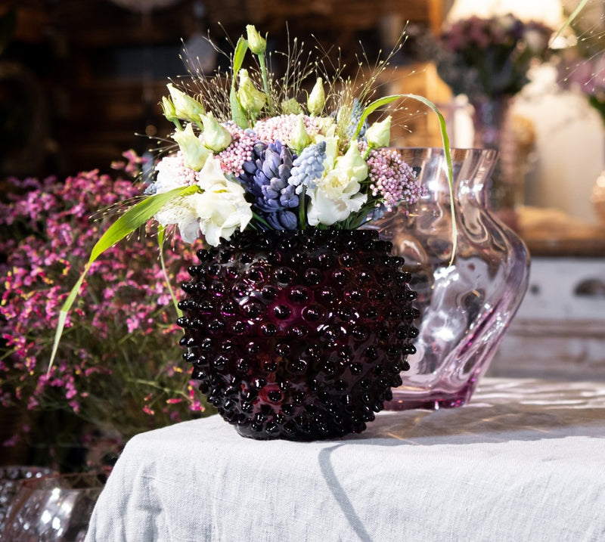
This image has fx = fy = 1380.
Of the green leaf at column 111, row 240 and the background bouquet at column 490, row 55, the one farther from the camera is the background bouquet.
